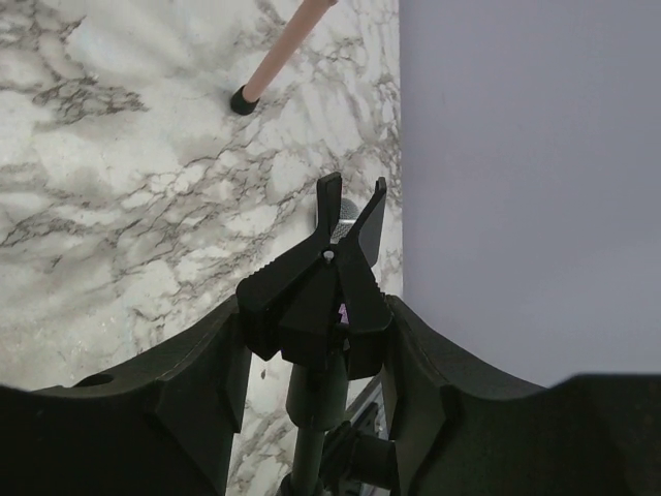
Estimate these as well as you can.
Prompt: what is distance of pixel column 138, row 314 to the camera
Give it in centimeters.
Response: 26.8 centimeters

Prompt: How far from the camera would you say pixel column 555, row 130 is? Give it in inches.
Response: 26.3 inches

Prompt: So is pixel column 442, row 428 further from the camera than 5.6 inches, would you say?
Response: No

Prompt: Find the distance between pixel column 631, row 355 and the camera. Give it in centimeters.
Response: 66.4 centimeters

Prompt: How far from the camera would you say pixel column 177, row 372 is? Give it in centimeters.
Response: 7.7 centimeters

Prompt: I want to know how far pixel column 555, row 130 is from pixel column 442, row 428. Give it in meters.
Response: 0.738 meters

